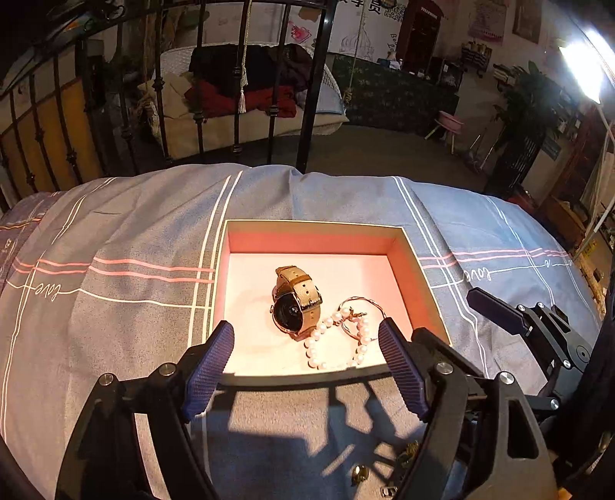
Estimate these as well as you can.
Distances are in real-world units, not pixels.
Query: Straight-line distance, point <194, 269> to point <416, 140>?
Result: roughly 278.8 cm
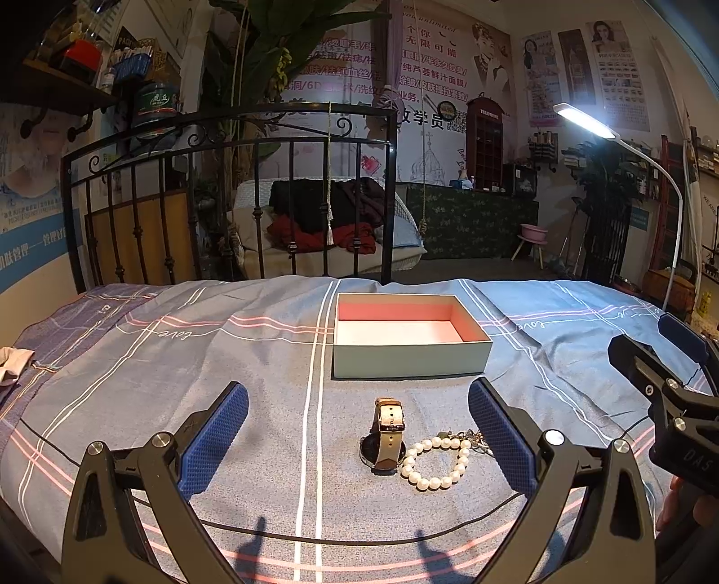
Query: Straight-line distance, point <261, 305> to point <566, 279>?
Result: roughly 286.7 cm
